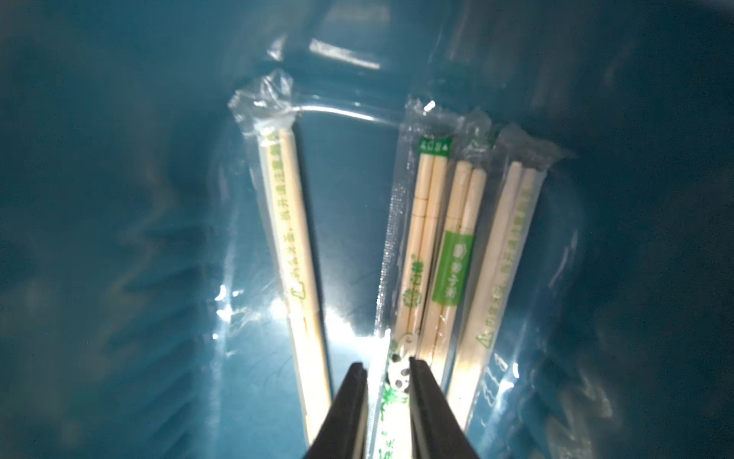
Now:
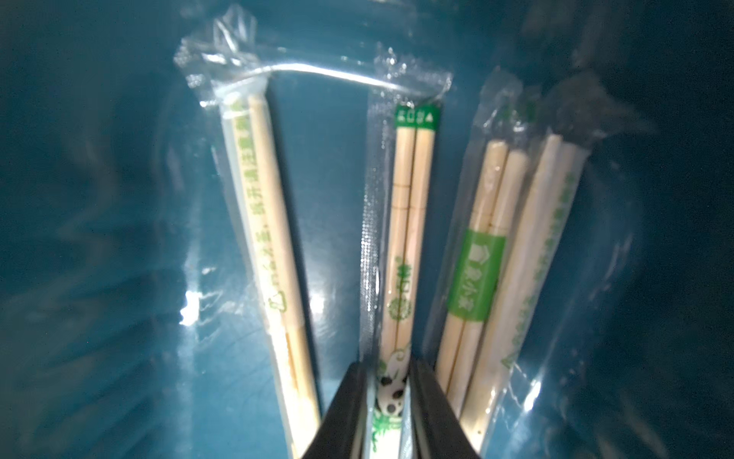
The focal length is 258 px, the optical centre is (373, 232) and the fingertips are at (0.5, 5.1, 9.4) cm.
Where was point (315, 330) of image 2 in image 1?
[327, 317]
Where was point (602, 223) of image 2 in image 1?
[556, 228]
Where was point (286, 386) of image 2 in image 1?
[302, 365]
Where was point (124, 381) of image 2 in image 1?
[167, 358]
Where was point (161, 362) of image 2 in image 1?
[201, 341]
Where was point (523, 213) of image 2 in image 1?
[494, 220]
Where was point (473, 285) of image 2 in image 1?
[456, 276]
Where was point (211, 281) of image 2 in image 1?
[242, 275]
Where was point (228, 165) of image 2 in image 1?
[262, 181]
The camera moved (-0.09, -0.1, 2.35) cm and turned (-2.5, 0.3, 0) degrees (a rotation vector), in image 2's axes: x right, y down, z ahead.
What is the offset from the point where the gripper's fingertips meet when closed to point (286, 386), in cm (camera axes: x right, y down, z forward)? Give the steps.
Same point in image 1: (302, 365)
Lens distortion: small
Corrected for the turn = (302, 365) rotated by (2.5, -0.3, 0) degrees = (302, 351)
Disparity in y = 351 − 386 = -35 px
Pixels from centre = 351 − 232 = 119 px
Depth = (focal length × move down − pixels from centre × move ahead) ÷ disparity = (258 × (-0.1) − 119 × 2.35) ÷ (-35) = (-25.8 − 279.65) ÷ (-35) = -305.45 ÷ (-35) = 8.7 cm
Right of the camera ≈ -3.0 cm
Down from the camera ≈ 4.9 cm
Offset = (right, down, depth) − fingertips = (-3.0, 4.9, 8.7) − (0.5, 5.1, 9.4) = (-3.5, -0.2, -0.7) cm
If I closed now, would that point be between the fingertips? maybe
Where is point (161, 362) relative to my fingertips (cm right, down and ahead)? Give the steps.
Same point in image 1: (201, 341)
Lens distortion: small
Corrected for the turn = (201, 341) rotated by (2.5, -0.3, 0) degrees = (202, 328)
Disparity in x = 202 − 161 = 41 px
Pixels from centre = 202 − 373 = -171 px
Depth = (focal length × move right − pixels from centre × move ahead) ÷ disparity = (258 × (-0.09) − (-171) × 2.35) ÷ 41 = (-23.22 − (-401.85)) ÷ 41 = 378.63 ÷ 41 = 9.2 cm
Right of the camera ≈ -7.7 cm
Down from the camera ≈ 4.3 cm
Offset = (right, down, depth) − fingertips = (-7.7, 4.3, 9.2) − (0.5, 5.1, 9.4) = (-8.2, -0.8, -0.2) cm
If I closed now, would that point be between the fingertips? no
